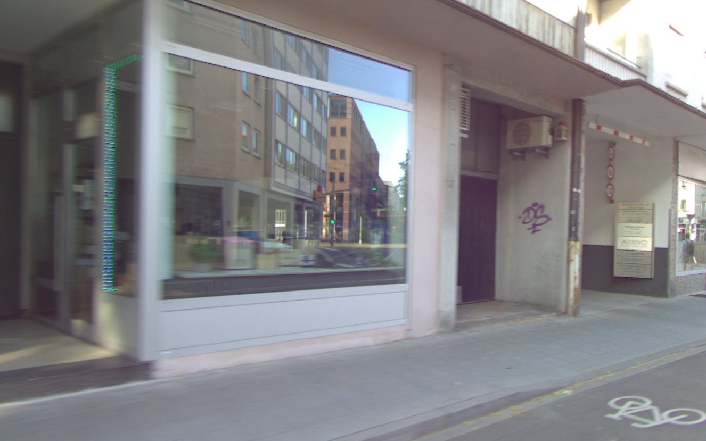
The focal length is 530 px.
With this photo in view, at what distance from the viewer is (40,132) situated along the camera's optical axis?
7.16 m

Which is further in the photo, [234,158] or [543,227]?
[234,158]

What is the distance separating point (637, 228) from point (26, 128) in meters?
12.5

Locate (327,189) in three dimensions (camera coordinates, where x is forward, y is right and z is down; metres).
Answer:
(8.34, -0.39, -0.46)

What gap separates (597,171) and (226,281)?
11.6 m

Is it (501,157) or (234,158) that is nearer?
(501,157)

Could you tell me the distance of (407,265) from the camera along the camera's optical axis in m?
6.77

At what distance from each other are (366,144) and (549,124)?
11.1ft

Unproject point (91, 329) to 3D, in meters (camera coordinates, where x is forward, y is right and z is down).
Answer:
(5.72, -2.70, 1.09)

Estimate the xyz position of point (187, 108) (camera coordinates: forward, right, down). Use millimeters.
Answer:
(10386, -3107, -2043)

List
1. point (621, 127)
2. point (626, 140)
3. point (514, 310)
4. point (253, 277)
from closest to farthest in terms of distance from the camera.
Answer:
point (253, 277), point (514, 310), point (621, 127), point (626, 140)

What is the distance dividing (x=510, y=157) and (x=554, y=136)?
928 mm

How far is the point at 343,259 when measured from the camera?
6.19 meters

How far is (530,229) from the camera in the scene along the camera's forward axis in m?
9.75

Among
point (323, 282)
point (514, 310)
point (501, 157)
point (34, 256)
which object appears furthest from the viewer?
point (501, 157)

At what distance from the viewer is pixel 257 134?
443 inches

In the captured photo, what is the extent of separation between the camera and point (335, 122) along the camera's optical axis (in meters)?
9.13

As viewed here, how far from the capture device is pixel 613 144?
13.0 m

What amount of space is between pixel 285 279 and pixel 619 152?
36.0ft

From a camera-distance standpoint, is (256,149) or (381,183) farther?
(256,149)

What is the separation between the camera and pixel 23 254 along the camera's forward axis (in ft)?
23.3

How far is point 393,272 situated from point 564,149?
4.56 metres

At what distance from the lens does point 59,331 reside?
600 cm
